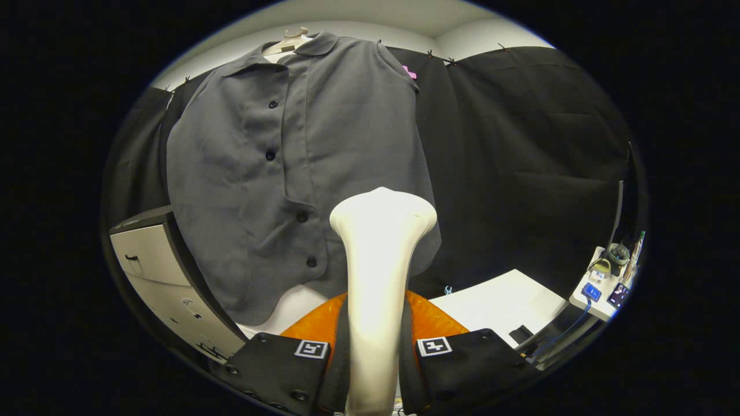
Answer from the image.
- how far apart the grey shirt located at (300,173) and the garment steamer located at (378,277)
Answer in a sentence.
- The Euclidean distance from the grey shirt located at (300,173) to the garment steamer located at (378,277) measures 19.3 cm.
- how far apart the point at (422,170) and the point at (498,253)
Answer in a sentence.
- The Euclidean distance from the point at (422,170) to the point at (498,253) measures 96.0 cm.
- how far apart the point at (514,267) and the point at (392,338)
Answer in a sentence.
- The Euclidean distance from the point at (514,267) to the point at (392,338) measures 112.7 cm.
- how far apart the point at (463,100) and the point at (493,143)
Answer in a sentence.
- The Euclidean distance from the point at (463,100) to the point at (493,143) measures 40.2 cm.
